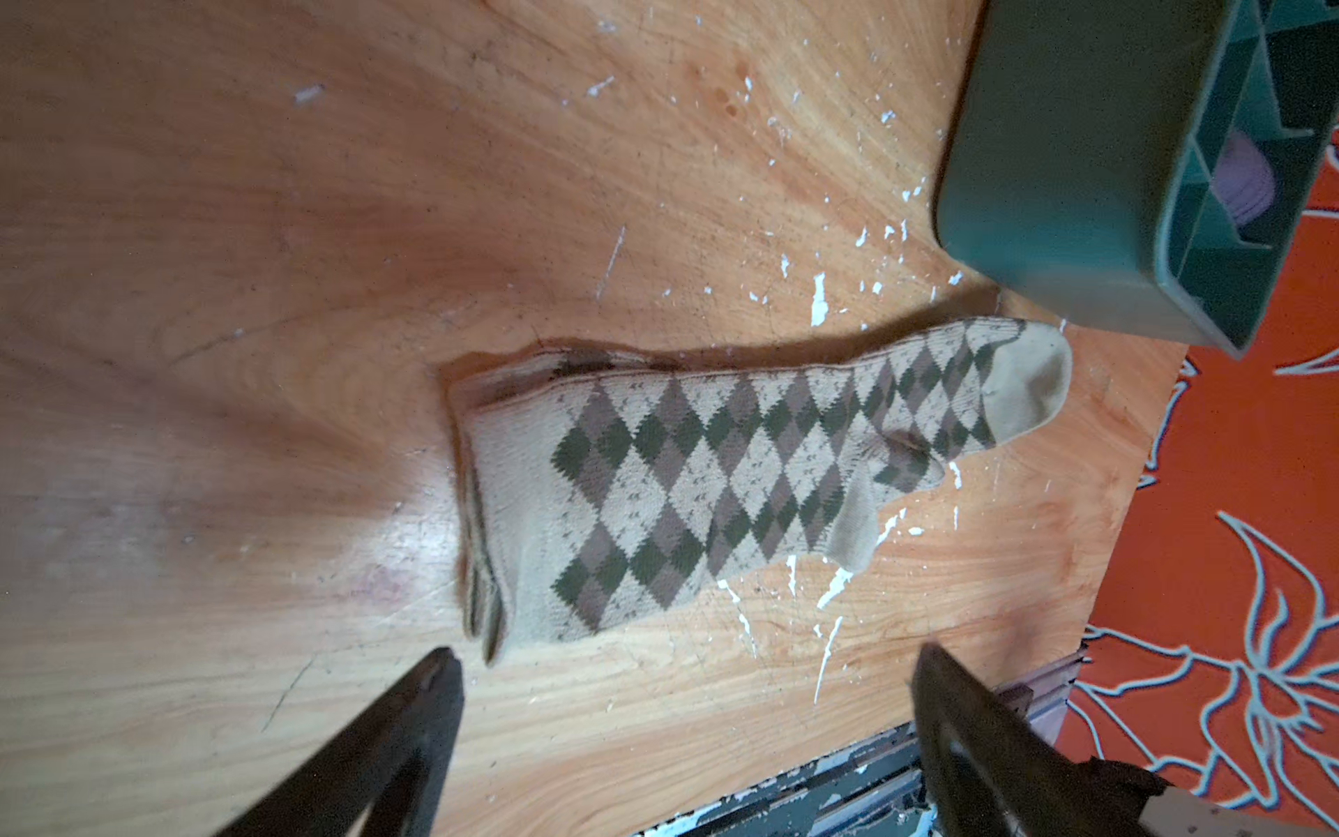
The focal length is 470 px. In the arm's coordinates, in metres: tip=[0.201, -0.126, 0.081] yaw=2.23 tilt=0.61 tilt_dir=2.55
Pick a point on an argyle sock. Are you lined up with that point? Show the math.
Argyle sock: pixel (644, 478)
Spot straight below the gripper: (562, 533)
Error right in the image ~ 0.029 m
Error up in the image ~ 0.010 m
Image right, in the arm's axes = (cos(yaw), sin(yaw)) = (cos(2.23), sin(2.23)) = (-0.612, 0.790)
Image up, in the arm's axes = (-sin(yaw), cos(yaw)) = (-0.790, -0.612)
Move = error right * image right + error up * image up = 0.029 * (-0.612, 0.790) + 0.010 * (-0.790, -0.612) = (-0.026, 0.017) m
New position = tip + move = (0.201, -0.126) + (-0.026, 0.017) = (0.175, -0.109) m
Length of the move = sqrt((-0.026)**2 + 0.017**2) = 0.031 m
Lined up (within 0.02 m)? 0.031 >= 0.02, so no
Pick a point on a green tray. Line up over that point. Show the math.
Green tray: pixel (1109, 97)
Spot straight below the gripper: (562, 533)
Error right in the image ~ 0.182 m
Error up in the image ~ 0.124 m
Image right, in the arm's axes = (cos(yaw), sin(yaw)) = (cos(2.23), sin(2.23)) = (-0.612, 0.790)
Image up, in the arm's axes = (-sin(yaw), cos(yaw)) = (-0.790, -0.612)
Move = error right * image right + error up * image up = 0.182 * (-0.612, 0.790) + 0.124 * (-0.790, -0.612) = (-0.209, 0.068) m
New position = tip + move = (0.201, -0.126) + (-0.209, 0.068) = (-0.008, -0.058) m
Length of the move = sqrt((-0.209)**2 + 0.068**2) = 0.220 m
Lined up before moving (within 0.02 m)? 0.220 >= 0.02, so no
